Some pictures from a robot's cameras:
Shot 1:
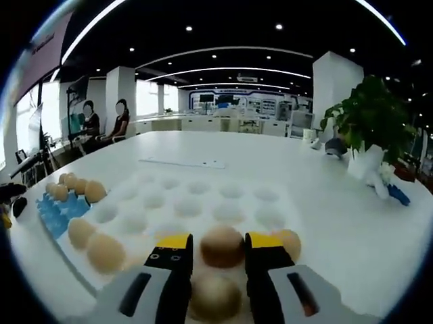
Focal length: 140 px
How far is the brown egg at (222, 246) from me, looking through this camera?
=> Relative to the camera, the brown egg at (222, 246) sits at a depth of 0.097 m.
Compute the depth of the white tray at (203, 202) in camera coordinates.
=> The white tray at (203, 202) sits 0.189 m from the camera.
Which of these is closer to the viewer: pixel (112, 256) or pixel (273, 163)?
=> Comparing pixel (112, 256) and pixel (273, 163), the smaller distance from the camera belongs to pixel (112, 256).
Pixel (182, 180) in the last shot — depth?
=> From the lens, pixel (182, 180) in the last shot is about 0.245 m away.
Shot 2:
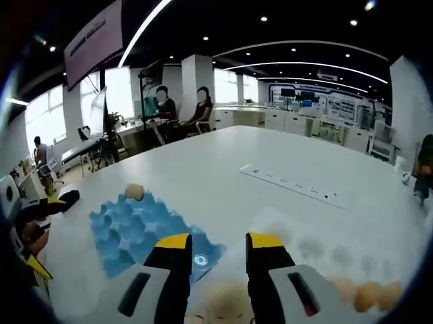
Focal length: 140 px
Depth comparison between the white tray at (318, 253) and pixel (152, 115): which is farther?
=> Out of the white tray at (318, 253) and pixel (152, 115), the one further from the camera is pixel (152, 115).
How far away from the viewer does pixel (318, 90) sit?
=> The z-distance from the camera to pixel (318, 90) is 4.850 m.
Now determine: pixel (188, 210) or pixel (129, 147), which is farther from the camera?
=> Between pixel (188, 210) and pixel (129, 147), the one lying at greater depth is pixel (129, 147).
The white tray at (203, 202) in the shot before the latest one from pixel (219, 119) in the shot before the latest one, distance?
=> The distance of the white tray at (203, 202) in the shot before the latest one from pixel (219, 119) in the shot before the latest one is about 2.524 m.
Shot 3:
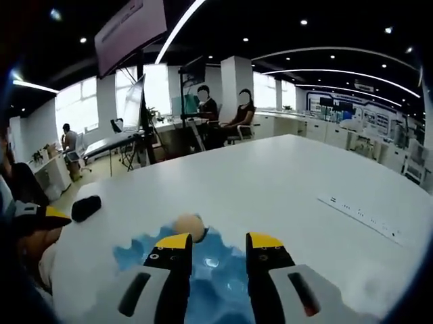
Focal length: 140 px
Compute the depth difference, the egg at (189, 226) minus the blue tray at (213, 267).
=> The depth gap between the blue tray at (213, 267) and the farther egg at (189, 226) is 0.041 m.
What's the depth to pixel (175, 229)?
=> From where the picture was taken, pixel (175, 229) is about 0.170 m away.
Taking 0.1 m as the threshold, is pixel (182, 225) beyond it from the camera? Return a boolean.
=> True
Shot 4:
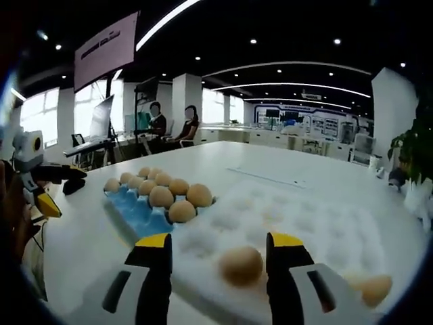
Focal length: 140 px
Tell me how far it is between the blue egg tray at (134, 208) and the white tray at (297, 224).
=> The estimated distance from the white tray at (297, 224) to the blue egg tray at (134, 208) is 0.253 m.
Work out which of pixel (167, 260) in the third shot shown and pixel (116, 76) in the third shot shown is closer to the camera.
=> Looking at pixel (167, 260) in the third shot shown and pixel (116, 76) in the third shot shown, what sits nearer the lens is pixel (167, 260) in the third shot shown.
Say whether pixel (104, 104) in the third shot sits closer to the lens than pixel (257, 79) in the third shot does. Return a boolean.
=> True
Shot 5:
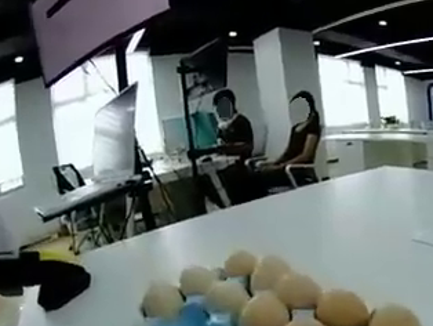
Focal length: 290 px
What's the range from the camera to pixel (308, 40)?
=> Pixel (308, 40) sits 4.554 m from the camera.
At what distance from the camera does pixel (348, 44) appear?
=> The image puts pixel (348, 44) at a depth of 5.378 m.
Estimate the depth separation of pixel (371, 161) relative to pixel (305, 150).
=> Behind pixel (305, 150), at a greater camera distance, sits pixel (371, 161), by 0.706 m.
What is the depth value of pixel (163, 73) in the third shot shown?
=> Pixel (163, 73) in the third shot shown is at a depth of 3.558 m.
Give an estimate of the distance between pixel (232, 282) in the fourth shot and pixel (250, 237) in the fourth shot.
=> Measured point to point, pixel (232, 282) in the fourth shot and pixel (250, 237) in the fourth shot are 0.066 m apart.
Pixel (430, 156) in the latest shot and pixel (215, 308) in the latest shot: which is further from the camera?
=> Out of pixel (430, 156) in the latest shot and pixel (215, 308) in the latest shot, the one further from the camera is pixel (430, 156) in the latest shot.
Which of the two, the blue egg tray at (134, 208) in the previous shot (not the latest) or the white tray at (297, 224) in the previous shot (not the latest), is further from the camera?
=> Seen from the camera, of the blue egg tray at (134, 208) in the previous shot (not the latest) and the white tray at (297, 224) in the previous shot (not the latest) the further one is the blue egg tray.
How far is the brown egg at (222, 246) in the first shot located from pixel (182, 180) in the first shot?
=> Measured in 3D, the distance from the brown egg at (222, 246) in the first shot to pixel (182, 180) in the first shot is 0.166 m.
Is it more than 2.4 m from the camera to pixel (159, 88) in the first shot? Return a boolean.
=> True
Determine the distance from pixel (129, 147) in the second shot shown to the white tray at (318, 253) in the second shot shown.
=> Between pixel (129, 147) in the second shot shown and the white tray at (318, 253) in the second shot shown, the distance is 3.060 m.
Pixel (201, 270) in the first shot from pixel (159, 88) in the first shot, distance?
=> The vector from pixel (201, 270) in the first shot to pixel (159, 88) in the first shot has a length of 7.004 m.
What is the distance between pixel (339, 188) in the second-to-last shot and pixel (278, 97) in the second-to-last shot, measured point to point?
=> The distance from pixel (339, 188) in the second-to-last shot to pixel (278, 97) in the second-to-last shot is 6.926 m.
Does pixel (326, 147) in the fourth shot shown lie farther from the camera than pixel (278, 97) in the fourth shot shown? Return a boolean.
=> False
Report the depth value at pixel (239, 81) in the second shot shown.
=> Along the camera's viewing axis, pixel (239, 81) in the second shot shown is 5.720 m out.
